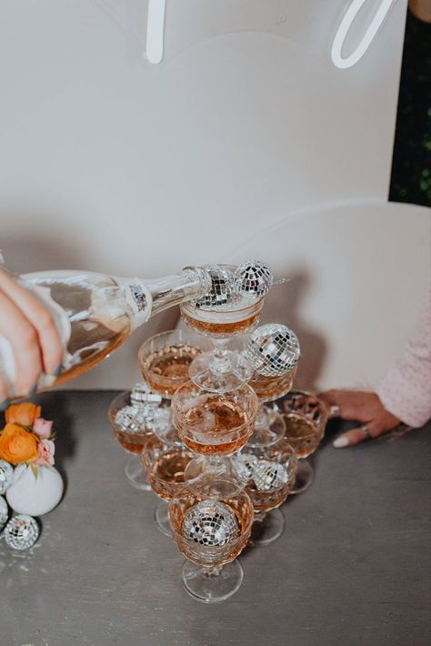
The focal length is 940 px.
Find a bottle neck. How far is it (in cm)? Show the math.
Pixel: (162, 292)
Endpoints: (127, 303), (210, 277)
Span in the image = sqrt((210 - 127)**2 + (303 - 277)**2) = 87 px
True span ~ 8.6 cm
Depth = focal length * true span / span in the image = 940 * 8.6 / 87 = 92.9 cm
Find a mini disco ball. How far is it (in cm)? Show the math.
Pixel: (273, 349)
Endpoints: (254, 368), (294, 332)
Span in the image = sqrt((294 - 254)**2 + (368 - 332)**2) = 54 px
True span ~ 5.9 cm
Depth = focal length * true span / span in the image = 940 * 5.9 / 54 = 102.7 cm
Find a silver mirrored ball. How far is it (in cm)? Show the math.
Pixel: (210, 524)
Endpoints: (183, 522), (238, 526)
Span in the image = sqrt((238 - 183)**2 + (526 - 522)**2) = 55 px
True span ~ 5.9 cm
Depth = focal length * true span / span in the image = 940 * 5.9 / 55 = 100.8 cm
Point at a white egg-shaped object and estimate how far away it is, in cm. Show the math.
Pixel: (35, 489)
Endpoints: (7, 499), (62, 479)
Span in the image = sqrt((62 - 7)**2 + (499 - 479)**2) = 59 px
True span ~ 6.8 cm
Depth = focal length * true span / span in the image = 940 * 6.8 / 59 = 108.3 cm
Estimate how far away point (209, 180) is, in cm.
116.9
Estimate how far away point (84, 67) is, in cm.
108.3
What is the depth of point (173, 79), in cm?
110.0
